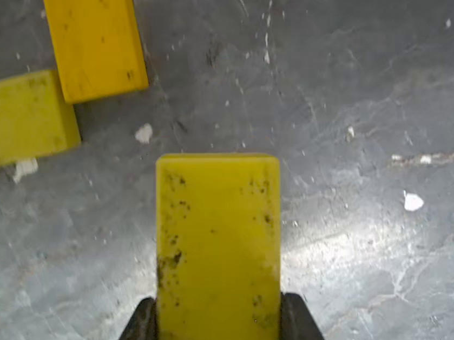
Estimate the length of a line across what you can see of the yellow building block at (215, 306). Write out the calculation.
Physical span ≈ 2.7 cm
Edge pixels: (157, 306), (279, 306)
Apparent span = 279 - 157 = 122 px
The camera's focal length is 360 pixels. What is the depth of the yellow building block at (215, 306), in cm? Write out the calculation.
Depth = focal length · physical span / apparent span = 360 · 2.7 / 122 = 8.0 cm
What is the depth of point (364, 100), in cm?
14.5
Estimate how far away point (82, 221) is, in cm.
15.2
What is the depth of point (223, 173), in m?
0.08
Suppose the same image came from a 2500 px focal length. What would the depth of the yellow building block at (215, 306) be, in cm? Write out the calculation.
Depth = focal length · physical span / apparent span = 2500 · 2.7 / 122 = 55.3 cm
